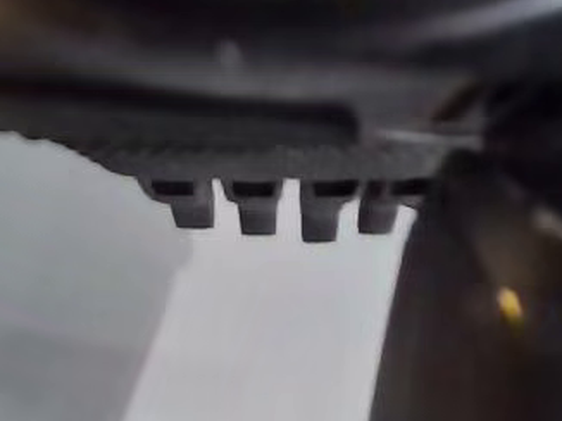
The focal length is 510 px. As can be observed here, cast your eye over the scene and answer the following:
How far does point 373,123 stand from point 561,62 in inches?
0.74

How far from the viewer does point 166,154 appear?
2.78 inches

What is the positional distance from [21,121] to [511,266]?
5.5cm

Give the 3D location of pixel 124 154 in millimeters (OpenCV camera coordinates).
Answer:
(-20, -7, 69)

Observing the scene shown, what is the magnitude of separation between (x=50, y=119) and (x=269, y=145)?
24 mm

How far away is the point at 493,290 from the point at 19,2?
53 mm

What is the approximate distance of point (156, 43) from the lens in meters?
0.053

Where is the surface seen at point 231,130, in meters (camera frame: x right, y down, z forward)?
(-0.005, -0.009, 0.060)

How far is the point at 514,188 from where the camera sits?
5.3 centimetres

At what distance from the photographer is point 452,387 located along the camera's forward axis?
0.056 meters

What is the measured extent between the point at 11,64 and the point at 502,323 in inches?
2.19

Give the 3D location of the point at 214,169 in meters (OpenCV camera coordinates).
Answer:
(-0.010, -0.006, 0.078)

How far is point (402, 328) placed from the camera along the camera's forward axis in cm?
6.5

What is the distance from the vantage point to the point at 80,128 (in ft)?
0.201

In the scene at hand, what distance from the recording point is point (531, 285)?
0.049 meters

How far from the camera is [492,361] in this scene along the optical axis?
52 millimetres

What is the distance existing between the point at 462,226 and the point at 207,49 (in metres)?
0.033

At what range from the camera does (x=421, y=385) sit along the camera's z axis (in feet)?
0.197
